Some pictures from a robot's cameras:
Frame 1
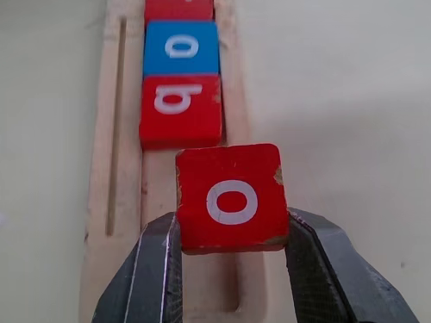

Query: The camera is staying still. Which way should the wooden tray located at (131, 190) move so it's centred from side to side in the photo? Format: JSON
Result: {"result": "right"}
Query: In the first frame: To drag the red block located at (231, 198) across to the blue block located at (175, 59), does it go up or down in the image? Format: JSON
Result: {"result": "up"}
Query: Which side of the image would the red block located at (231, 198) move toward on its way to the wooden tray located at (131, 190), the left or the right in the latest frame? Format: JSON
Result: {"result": "left"}
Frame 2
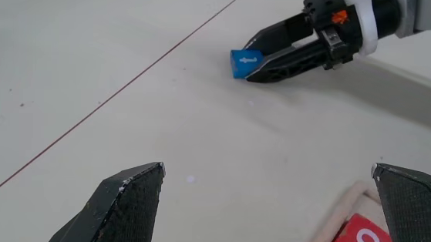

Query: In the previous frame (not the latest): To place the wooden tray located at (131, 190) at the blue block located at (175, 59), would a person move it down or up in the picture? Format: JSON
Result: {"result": "up"}
